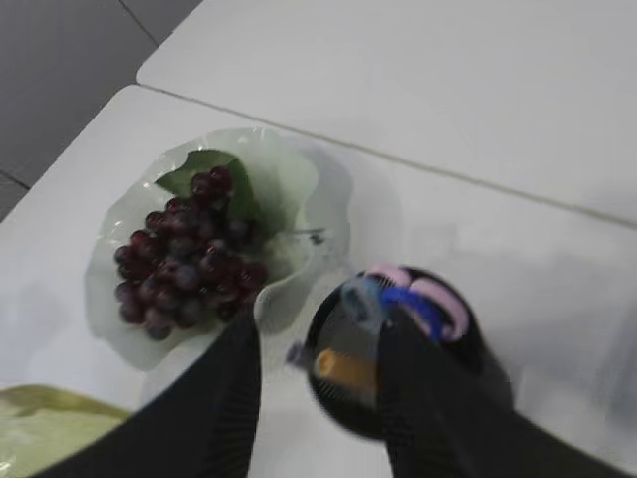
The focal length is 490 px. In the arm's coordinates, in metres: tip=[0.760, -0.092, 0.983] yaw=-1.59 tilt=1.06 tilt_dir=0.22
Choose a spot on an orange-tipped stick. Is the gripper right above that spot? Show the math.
Orange-tipped stick: pixel (343, 367)
Spot straight below the gripper: (450, 447)
Gap right in the image ≈ -0.023 m
Gap up in the image ≈ 0.017 m
Image right, in the arm's axes = (cos(yaw), sin(yaw)) = (cos(-1.59), sin(-1.59)) = (-0.019, -1.000)
Image up, in the arm's axes = (-sin(yaw), cos(yaw)) = (1.000, -0.019)
Move = gap right × image right + gap up × image up = -0.023 × (-0.019, -1.000) + 0.017 × (1.000, -0.019) = (0.017, 0.023) m
New position = tip + move = (0.760, -0.092) + (0.017, 0.023) = (0.777, -0.069) m
Distance to move = √(0.017² + 0.023²) = 0.029 m
Lined up (within 0.02 m)? 0.029 ≥ 0.02, so no
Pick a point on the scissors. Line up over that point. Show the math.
Scissors: pixel (418, 300)
Spot straight below the gripper: (450, 447)
Gap right in the image ≈ 0.012 m (measured parallel to the ground, though from here the point appears left of the landing spot)
Gap up in the image ≈ 0.039 m
Image right, in the arm's axes = (cos(yaw), sin(yaw)) = (cos(-1.59), sin(-1.59)) = (-0.019, -1.000)
Image up, in the arm's axes = (-sin(yaw), cos(yaw)) = (1.000, -0.019)
Move = gap right × image right + gap up × image up = 0.012 × (-0.019, -1.000) + 0.039 × (1.000, -0.019) = (0.039, -0.013) m
New position = tip + move = (0.760, -0.092) + (0.039, -0.013) = (0.799, -0.105) m
Distance to move = √(0.039² + (-0.013)²) = 0.041 m
Already lined up (within 0.02 m)? 0.041 ≥ 0.02, so no
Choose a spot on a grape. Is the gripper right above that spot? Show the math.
Grape: pixel (190, 263)
Spot straight below the gripper: (450, 447)
Gap right in the image ≈ -0.159 m
Gap up in the image ≈ 0.128 m
Image right, in the arm's axes = (cos(yaw), sin(yaw)) = (cos(-1.59), sin(-1.59)) = (-0.019, -1.000)
Image up, in the arm's axes = (-sin(yaw), cos(yaw)) = (1.000, -0.019)
Move = gap right × image right + gap up × image up = -0.159 × (-0.019, -1.000) + 0.128 × (1.000, -0.019) = (0.131, 0.157) m
New position = tip + move = (0.760, -0.092) + (0.131, 0.157) = (0.891, 0.065) m
Distance to move = √(0.131² + 0.157²) = 0.204 m
Lined up (within 0.02 m)? 0.204 ≥ 0.02, so no
